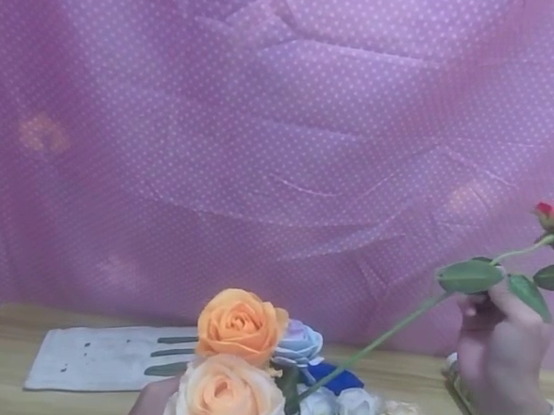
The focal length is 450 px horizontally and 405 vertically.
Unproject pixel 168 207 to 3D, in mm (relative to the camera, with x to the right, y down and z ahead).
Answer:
(-148, 1, 617)

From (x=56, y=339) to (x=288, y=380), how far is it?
1.627 ft

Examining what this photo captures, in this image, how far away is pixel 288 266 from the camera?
0.659m

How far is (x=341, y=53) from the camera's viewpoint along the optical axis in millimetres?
508

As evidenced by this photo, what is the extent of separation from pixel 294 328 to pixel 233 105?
0.995ft

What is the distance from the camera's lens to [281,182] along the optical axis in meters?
0.577

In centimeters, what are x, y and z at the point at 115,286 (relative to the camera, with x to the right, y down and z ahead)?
(-26.0, 14.1, 72.3)

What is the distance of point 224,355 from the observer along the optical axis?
0.302 meters

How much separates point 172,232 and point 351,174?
265 mm

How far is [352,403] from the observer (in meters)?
0.601

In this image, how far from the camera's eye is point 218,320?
1.053ft

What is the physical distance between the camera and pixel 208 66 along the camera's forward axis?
51.8cm

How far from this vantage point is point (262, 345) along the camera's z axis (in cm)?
30.5

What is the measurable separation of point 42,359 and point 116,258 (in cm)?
19.7

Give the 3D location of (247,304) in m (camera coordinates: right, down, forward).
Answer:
(-0.021, 0.078, 0.326)

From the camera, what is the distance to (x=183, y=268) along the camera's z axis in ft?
2.219

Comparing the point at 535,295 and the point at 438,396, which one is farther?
the point at 438,396

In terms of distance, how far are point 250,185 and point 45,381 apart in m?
0.426

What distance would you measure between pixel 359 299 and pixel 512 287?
1.062 feet
